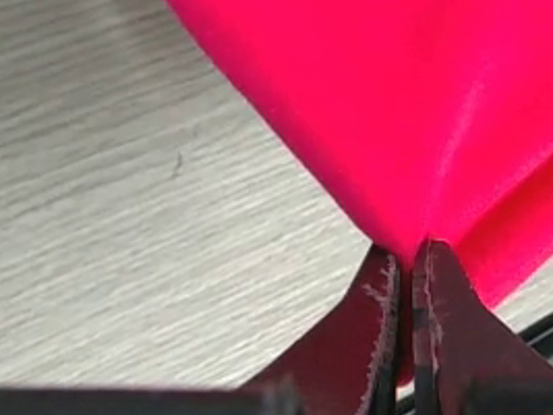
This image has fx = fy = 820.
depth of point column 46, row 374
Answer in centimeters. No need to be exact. About 25 cm
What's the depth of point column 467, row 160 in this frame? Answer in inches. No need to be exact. About 6 in
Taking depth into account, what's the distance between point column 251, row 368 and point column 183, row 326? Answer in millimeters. About 29 mm
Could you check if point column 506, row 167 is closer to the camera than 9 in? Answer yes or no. Yes
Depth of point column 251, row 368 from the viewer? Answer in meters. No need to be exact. About 0.27 m
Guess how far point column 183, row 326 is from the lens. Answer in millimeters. About 258 mm
